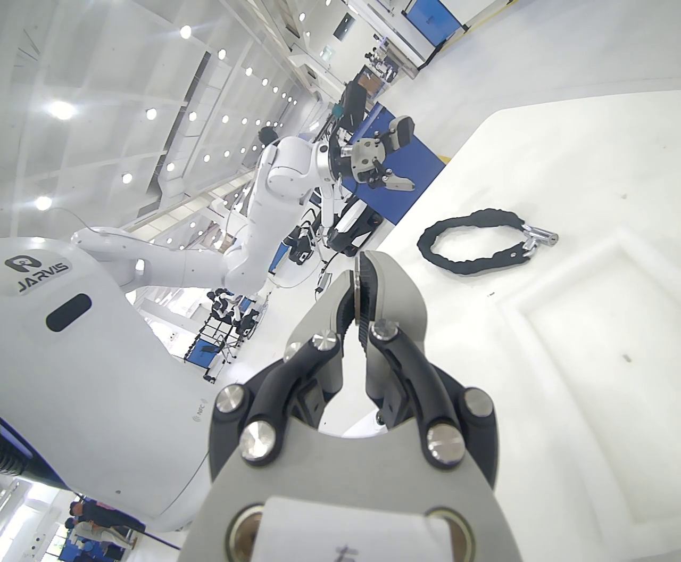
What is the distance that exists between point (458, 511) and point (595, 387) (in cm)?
29.0

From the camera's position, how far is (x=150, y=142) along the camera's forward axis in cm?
401.5

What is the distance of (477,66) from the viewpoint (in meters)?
2.880

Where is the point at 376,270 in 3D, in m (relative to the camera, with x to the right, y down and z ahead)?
(0.013, 0.001, 0.111)

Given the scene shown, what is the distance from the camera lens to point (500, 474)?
0.251 m

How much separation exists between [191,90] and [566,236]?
5968 millimetres

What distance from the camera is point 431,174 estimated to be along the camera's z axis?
1.287m

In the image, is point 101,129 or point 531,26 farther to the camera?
point 101,129

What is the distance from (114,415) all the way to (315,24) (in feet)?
24.880

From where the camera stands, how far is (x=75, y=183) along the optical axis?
10.343ft

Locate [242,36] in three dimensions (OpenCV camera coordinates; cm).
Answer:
(-195.9, -429.5, 447.5)

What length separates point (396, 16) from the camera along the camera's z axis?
436.1cm

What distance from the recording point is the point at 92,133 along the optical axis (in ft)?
9.940

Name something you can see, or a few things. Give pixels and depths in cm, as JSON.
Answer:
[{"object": "white tray", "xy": [584, 299], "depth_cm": 28.1}, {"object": "key", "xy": [358, 292], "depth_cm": 11.7}]

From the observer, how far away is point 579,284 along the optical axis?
294mm

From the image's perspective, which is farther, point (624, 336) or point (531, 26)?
point (531, 26)

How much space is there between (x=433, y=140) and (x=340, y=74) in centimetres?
469.9
